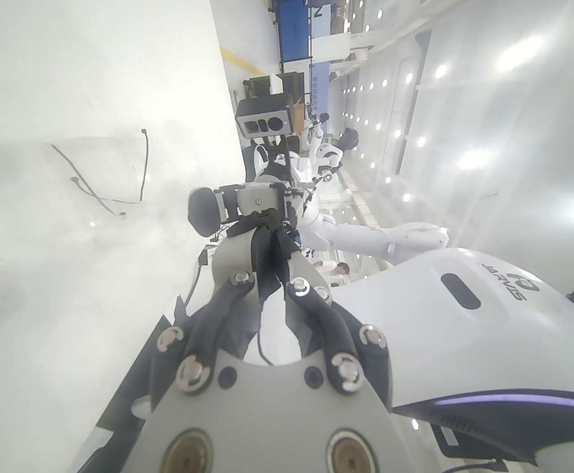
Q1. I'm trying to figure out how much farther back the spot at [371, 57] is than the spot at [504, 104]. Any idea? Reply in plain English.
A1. 2538 mm farther.

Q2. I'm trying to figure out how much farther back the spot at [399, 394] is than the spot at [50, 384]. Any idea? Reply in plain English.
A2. 110 mm farther.

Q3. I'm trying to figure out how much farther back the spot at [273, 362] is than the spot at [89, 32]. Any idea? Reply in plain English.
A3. 109 mm farther.

